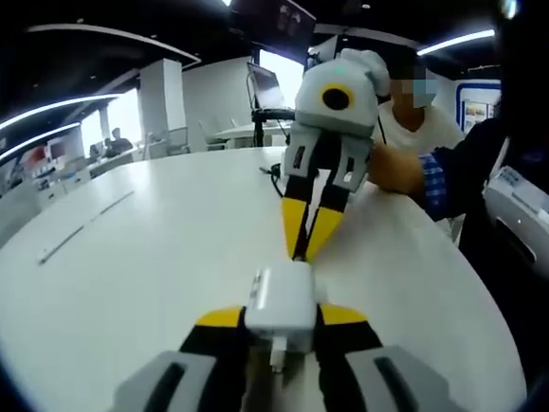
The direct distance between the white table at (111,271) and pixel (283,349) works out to 19.9 centimetres.
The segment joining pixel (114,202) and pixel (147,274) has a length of 31.4 centimetres.
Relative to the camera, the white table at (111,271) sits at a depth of 15.5 centimetres.
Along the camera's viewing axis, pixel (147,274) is 15.7 centimetres out.
